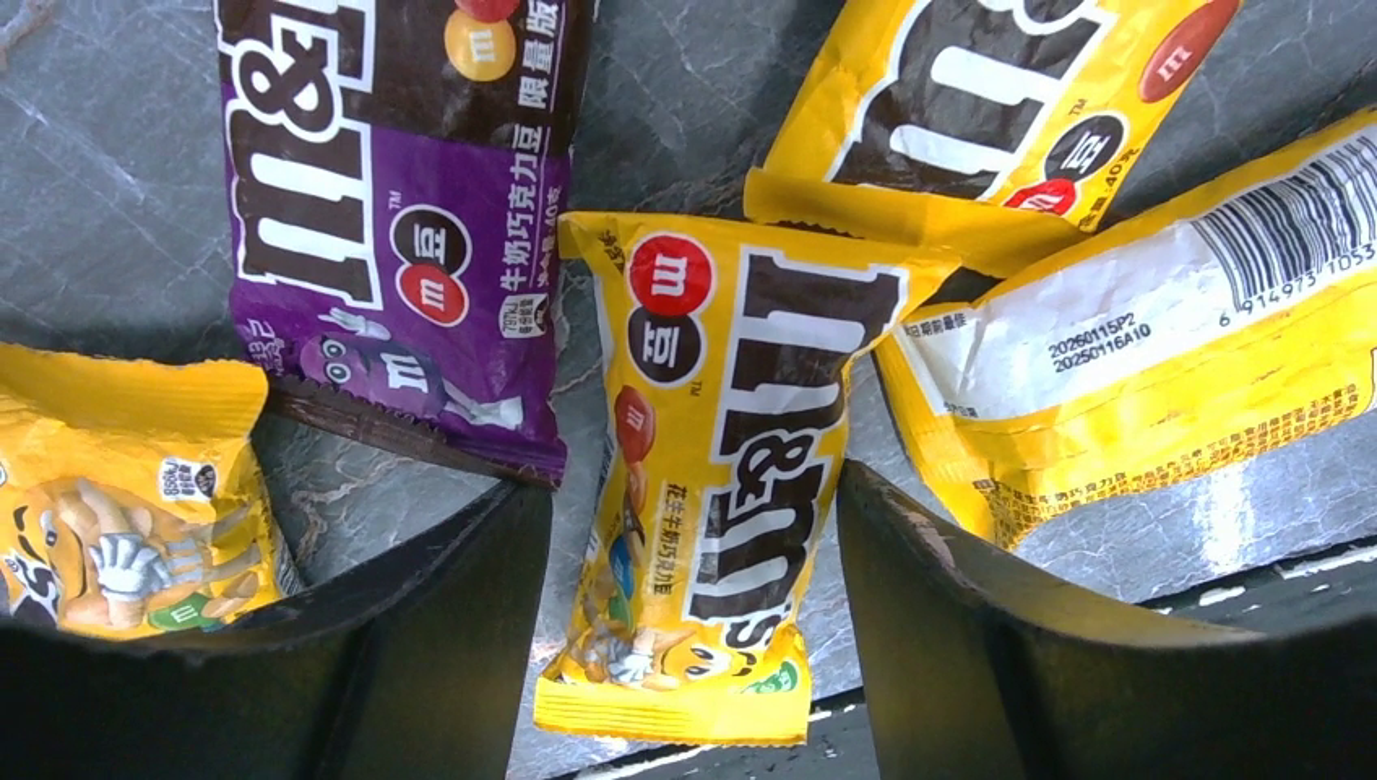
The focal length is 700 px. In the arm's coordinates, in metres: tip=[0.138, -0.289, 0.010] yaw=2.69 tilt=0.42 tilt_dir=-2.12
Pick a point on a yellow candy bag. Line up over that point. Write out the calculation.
Yellow candy bag: pixel (1163, 353)
Where the gripper would land: (690, 479)
Gap right in the picture ≈ 0.079 m
Gap up in the picture ≈ 0.036 m
Picture right, in the arm's axes = (cos(yaw), sin(yaw)) = (cos(2.69), sin(2.69)) = (-0.900, 0.436)
Picture up, in the arm's axes = (-sin(yaw), cos(yaw)) = (-0.436, -0.900)
Move = gap right × picture right + gap up × picture up = 0.079 × (-0.900, 0.436) + 0.036 × (-0.436, -0.900) = (-0.087, 0.002) m
New position = tip + move = (0.138, -0.289) + (-0.087, 0.002) = (0.051, -0.287) m
Distance to move = √((-0.087)² + 0.002²) = 0.087 m
Lined up to begin with (within 0.02 m)? 0.087 ≥ 0.02, so no
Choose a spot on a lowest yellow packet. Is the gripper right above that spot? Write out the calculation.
Lowest yellow packet: pixel (742, 307)
Where the gripper would land: (690, 479)
Gap right in the picture ≈ 0.006 m
Gap up in the picture ≈ 0.049 m
Picture right, in the arm's axes = (cos(yaw), sin(yaw)) = (cos(2.69), sin(2.69)) = (-0.900, 0.436)
Picture up, in the arm's axes = (-sin(yaw), cos(yaw)) = (-0.436, -0.900)
Move = gap right × picture right + gap up × picture up = 0.006 × (-0.900, 0.436) + 0.049 × (-0.436, -0.900) = (-0.027, -0.041) m
New position = tip + move = (0.138, -0.289) + (-0.027, -0.041) = (0.111, -0.330) m
Distance to move = √((-0.027)² + (-0.041)²) = 0.049 m
Lined up (within 0.02 m)? 0.049 ≥ 0.02, so no
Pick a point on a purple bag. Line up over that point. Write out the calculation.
Purple bag: pixel (403, 98)
Where the gripper would land: (690, 479)
Gap right in the picture ≈ -0.038 m
Gap up in the picture ≈ 0.077 m
Picture right, in the arm's axes = (cos(yaw), sin(yaw)) = (cos(2.69), sin(2.69)) = (-0.900, 0.436)
Picture up, in the arm's axes = (-sin(yaw), cos(yaw)) = (-0.436, -0.900)
Move = gap right × picture right + gap up × picture up = -0.038 × (-0.900, 0.436) + 0.077 × (-0.436, -0.900) = (0.001, -0.086) m
New position = tip + move = (0.138, -0.289) + (0.001, -0.086) = (0.139, -0.375) m
Distance to move = √(0.001² + (-0.086)²) = 0.086 m
Lined up to begin with (within 0.02 m)? 0.086 ≥ 0.02, so no
